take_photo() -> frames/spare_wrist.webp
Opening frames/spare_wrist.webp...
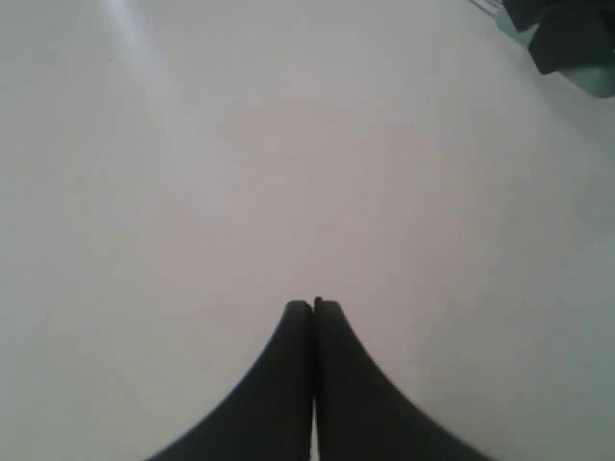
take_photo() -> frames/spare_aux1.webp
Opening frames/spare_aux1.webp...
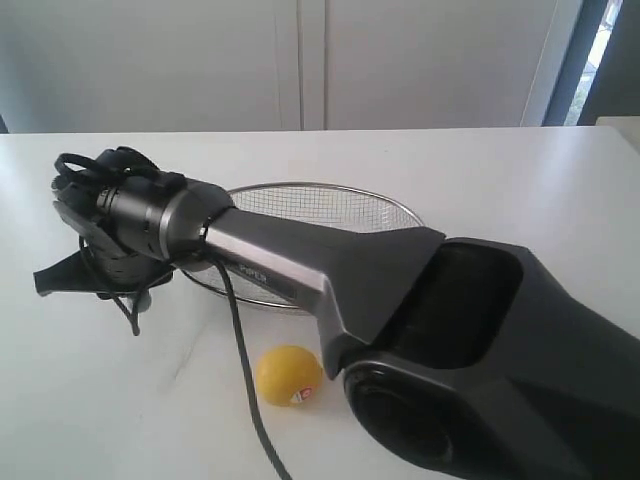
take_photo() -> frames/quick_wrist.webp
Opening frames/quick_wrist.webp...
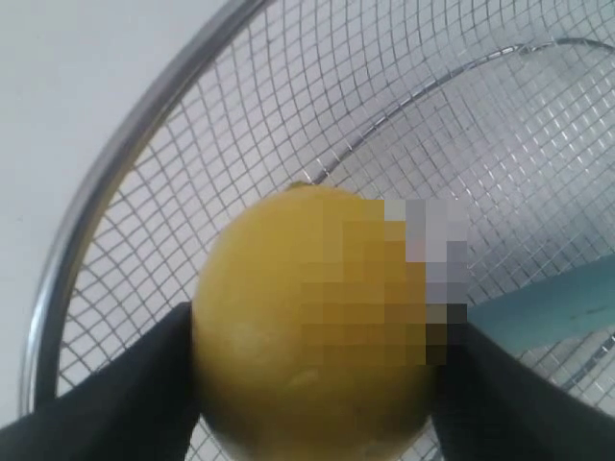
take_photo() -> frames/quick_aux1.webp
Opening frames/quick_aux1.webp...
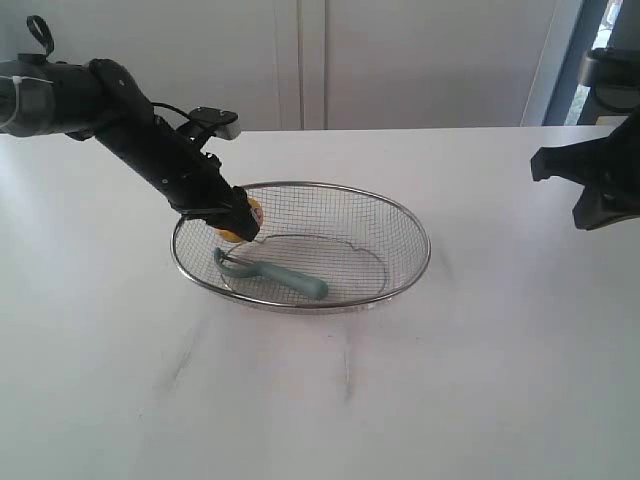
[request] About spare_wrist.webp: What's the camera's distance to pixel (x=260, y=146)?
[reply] 0.335 metres
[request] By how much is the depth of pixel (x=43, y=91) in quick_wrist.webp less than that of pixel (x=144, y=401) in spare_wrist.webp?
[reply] 0.036 metres
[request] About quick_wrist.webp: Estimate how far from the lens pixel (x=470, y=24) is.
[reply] 0.191 metres
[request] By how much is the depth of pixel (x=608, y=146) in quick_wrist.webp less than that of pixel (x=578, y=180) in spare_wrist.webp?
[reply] 0.073 metres
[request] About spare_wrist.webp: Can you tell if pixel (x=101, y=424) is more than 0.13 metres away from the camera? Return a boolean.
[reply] true
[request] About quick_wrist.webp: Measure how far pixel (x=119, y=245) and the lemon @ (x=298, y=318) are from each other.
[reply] 0.105 metres
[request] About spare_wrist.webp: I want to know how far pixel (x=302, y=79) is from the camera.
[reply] 0.384 metres
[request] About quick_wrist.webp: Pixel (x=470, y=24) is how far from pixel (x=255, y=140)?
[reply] 0.098 metres
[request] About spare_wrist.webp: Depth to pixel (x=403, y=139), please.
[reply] 0.320 metres
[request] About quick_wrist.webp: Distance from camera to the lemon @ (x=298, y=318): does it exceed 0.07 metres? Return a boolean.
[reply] true
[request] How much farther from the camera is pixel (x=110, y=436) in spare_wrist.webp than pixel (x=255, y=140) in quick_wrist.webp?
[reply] 0.035 metres
